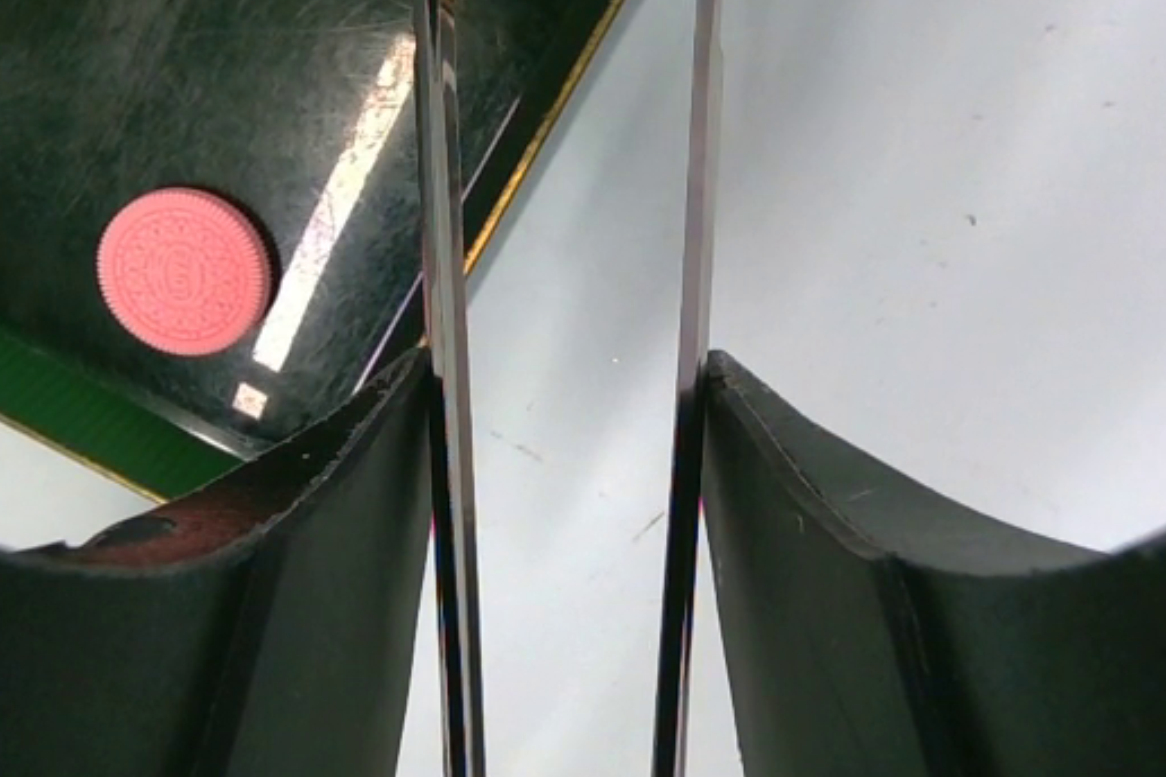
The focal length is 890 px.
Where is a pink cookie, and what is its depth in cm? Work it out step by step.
Pixel: (184, 267)
Edges: (123, 208), (246, 331)
Apparent size = sqrt((246 - 123)^2 + (331 - 208)^2) = 174 px
Real size ≈ 4.4 cm
Distance = focal length * real size / apparent size = 890 * 4.4 / 174 = 22.5 cm
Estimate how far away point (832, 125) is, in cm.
22.5
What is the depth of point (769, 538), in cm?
9.2
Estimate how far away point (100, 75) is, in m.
0.225
